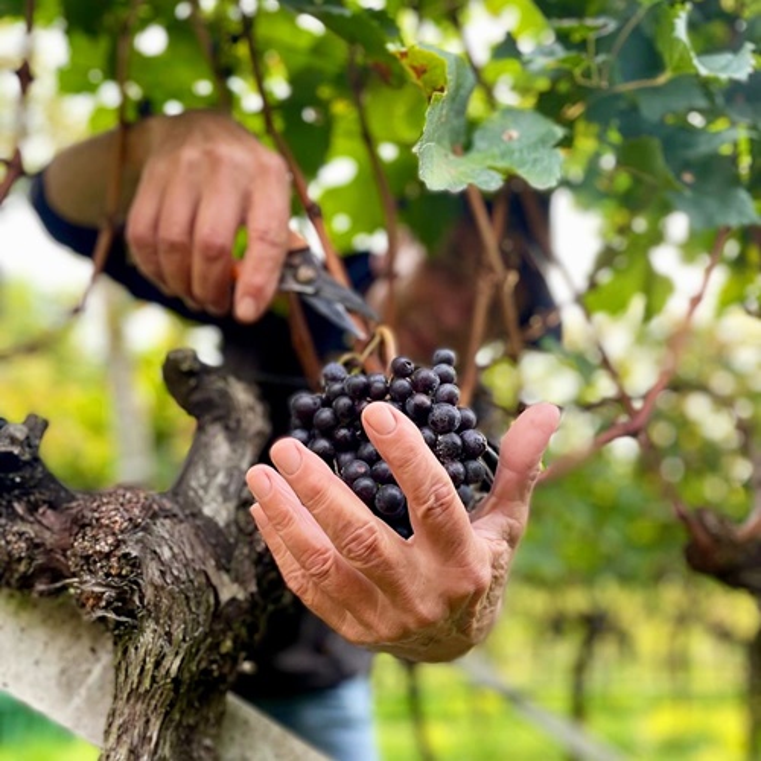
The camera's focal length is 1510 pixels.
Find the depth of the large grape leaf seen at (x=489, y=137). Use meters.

0.80

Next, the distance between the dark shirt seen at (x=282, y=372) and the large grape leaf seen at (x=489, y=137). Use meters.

0.41

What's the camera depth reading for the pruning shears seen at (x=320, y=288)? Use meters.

0.86

